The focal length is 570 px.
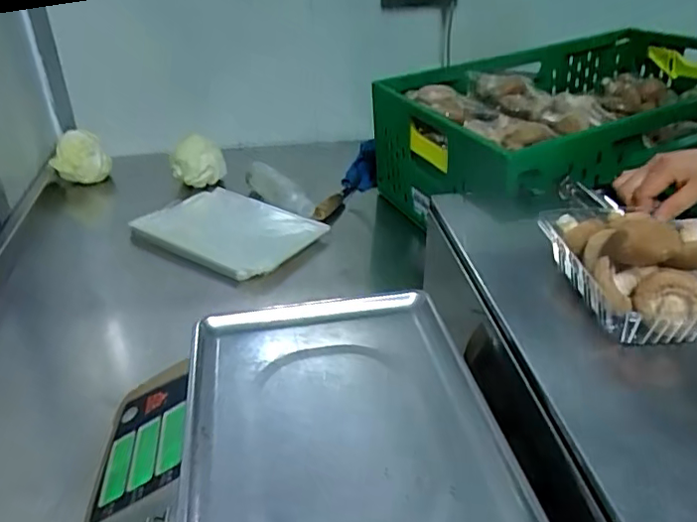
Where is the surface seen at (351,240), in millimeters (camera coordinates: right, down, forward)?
(6, -36, 1018)

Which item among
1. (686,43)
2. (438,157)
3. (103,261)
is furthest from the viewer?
(103,261)

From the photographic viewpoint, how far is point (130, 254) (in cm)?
120.1

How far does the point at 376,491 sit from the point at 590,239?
291 mm

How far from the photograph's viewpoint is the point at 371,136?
1.04 metres

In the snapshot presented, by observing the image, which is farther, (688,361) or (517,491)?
(688,361)

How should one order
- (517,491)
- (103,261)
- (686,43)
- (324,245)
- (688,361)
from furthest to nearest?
(103,261) → (324,245) → (686,43) → (688,361) → (517,491)

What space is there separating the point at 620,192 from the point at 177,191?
71.6cm

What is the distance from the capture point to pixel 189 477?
423 millimetres

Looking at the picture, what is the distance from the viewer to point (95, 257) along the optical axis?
1.24 metres

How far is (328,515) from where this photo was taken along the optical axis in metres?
0.39

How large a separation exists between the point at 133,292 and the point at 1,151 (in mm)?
392

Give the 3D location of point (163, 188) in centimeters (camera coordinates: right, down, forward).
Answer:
(-33.8, -13.3, 103.9)

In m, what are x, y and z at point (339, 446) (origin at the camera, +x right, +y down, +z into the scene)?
(-0.007, 0.145, 0.445)

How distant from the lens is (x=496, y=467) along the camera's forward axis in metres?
0.41

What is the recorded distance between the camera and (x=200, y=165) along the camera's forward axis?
97.7 centimetres

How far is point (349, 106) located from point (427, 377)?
68.8 cm

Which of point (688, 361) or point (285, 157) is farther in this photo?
point (285, 157)

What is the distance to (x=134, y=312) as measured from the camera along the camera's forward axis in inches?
50.08

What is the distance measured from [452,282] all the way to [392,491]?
50.5 cm

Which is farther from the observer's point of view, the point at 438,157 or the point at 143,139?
the point at 143,139

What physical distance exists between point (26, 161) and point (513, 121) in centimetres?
84.1

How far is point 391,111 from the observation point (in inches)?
32.24
